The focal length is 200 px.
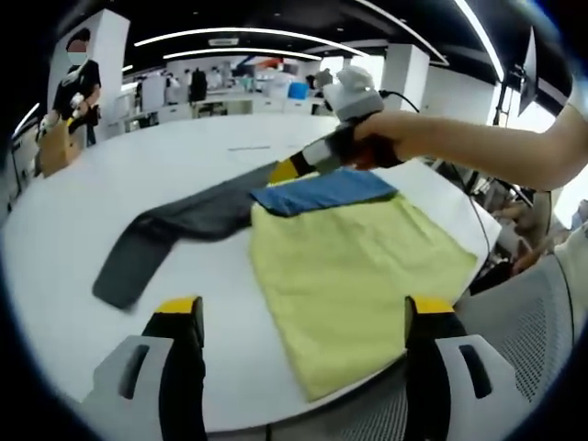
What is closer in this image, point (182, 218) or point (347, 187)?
point (182, 218)

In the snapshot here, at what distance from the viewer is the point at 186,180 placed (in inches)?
13.95

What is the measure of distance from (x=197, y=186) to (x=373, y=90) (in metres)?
0.34

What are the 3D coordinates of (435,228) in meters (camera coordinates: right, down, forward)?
(0.271, 0.024, 0.333)

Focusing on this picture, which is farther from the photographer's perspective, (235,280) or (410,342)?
(235,280)

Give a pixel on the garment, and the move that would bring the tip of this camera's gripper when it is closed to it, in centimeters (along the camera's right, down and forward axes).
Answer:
(353,276), offset (6.5, 2.2, 10.2)

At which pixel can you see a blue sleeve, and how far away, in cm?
[322, 191], 36.0 cm

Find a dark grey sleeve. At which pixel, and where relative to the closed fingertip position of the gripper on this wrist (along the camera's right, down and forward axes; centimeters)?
(175, 225), offset (-17.2, -3.8, 10.3)

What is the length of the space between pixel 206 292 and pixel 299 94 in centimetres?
280.1

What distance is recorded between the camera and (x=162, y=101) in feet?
5.03

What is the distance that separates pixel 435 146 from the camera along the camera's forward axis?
0.17m

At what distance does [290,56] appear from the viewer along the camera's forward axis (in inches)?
177.10

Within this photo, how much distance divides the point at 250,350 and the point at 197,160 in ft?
1.50

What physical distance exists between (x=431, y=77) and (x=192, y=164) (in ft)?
17.65

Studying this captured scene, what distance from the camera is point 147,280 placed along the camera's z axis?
0.17 metres

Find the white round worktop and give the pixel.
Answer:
(110, 194)

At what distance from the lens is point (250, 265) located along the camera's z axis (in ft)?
0.73

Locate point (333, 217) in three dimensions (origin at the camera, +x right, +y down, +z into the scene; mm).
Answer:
(51, 1, 314)

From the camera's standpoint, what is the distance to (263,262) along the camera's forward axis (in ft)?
0.74

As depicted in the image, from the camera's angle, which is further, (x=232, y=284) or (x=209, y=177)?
(x=209, y=177)

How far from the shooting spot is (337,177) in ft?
1.37
